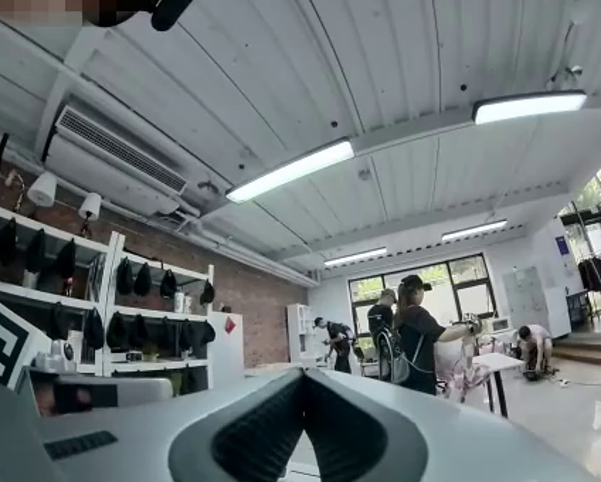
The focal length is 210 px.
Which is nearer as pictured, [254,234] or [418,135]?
[418,135]

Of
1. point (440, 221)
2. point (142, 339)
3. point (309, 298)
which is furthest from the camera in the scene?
point (309, 298)

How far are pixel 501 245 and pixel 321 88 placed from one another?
15.096 ft

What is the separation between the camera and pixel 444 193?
9.100ft

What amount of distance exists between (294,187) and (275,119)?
3.207 ft

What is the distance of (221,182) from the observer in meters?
2.39

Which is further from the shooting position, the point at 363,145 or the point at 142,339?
the point at 363,145

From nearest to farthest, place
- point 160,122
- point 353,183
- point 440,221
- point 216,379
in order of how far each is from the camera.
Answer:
point 160,122 < point 216,379 < point 353,183 < point 440,221

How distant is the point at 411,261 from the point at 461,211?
5.460 ft

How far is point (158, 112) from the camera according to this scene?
59.01 inches

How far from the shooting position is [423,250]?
4279 millimetres

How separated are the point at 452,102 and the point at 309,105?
125.2cm

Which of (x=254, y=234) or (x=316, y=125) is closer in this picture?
(x=316, y=125)

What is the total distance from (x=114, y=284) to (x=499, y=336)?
5.38 meters

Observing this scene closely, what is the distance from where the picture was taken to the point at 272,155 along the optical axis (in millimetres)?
2127

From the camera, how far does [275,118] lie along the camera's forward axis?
174.0 centimetres

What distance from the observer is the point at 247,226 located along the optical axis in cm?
344.6

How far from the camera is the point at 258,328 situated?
3.64 m

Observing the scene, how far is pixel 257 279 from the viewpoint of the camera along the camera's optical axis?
402.7cm

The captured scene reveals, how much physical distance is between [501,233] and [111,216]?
650.2 cm

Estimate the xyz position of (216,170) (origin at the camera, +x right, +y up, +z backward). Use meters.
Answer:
(-0.910, 0.775, -2.244)

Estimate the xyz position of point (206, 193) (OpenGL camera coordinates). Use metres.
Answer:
(-1.173, 0.610, -2.583)

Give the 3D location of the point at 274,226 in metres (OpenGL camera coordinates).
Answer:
(-0.424, 0.245, -3.489)
